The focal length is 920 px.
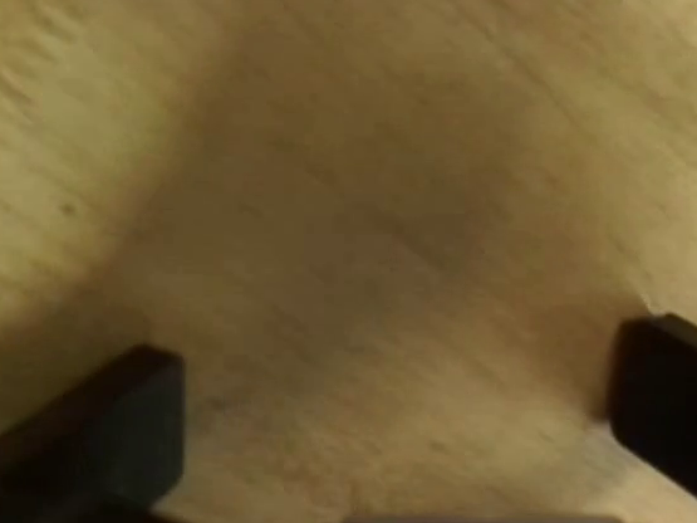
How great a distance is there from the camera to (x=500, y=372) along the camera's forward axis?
14.3cm

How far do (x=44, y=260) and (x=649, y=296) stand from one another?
89mm

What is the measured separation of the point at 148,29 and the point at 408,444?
72mm

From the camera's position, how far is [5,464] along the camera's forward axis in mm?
101

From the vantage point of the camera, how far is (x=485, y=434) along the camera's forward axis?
0.146m

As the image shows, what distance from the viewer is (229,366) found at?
0.432 ft

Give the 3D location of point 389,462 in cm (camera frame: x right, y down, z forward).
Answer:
(0.6, 3.0, 14.3)

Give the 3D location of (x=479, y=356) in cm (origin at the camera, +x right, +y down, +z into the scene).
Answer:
(1.9, 1.4, 14.1)

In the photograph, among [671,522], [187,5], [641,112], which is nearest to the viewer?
[187,5]

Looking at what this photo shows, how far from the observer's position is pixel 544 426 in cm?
14.8

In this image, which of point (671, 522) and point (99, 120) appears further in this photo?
point (671, 522)

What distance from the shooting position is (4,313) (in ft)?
0.393

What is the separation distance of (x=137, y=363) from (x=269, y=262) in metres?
0.023

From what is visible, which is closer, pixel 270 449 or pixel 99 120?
pixel 99 120

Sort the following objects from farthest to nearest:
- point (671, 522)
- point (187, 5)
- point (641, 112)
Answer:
point (671, 522), point (641, 112), point (187, 5)

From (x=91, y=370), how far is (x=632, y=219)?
8.1cm

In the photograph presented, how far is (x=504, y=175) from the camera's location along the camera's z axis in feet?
0.438

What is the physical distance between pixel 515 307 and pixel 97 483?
7.3 cm

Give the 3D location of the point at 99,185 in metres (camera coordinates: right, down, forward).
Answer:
(-0.033, -0.010, 0.118)

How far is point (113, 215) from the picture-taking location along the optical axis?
12.0 cm

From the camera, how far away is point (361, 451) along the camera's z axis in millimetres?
141

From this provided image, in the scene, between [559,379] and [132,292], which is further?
[559,379]

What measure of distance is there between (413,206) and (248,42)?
0.033 metres
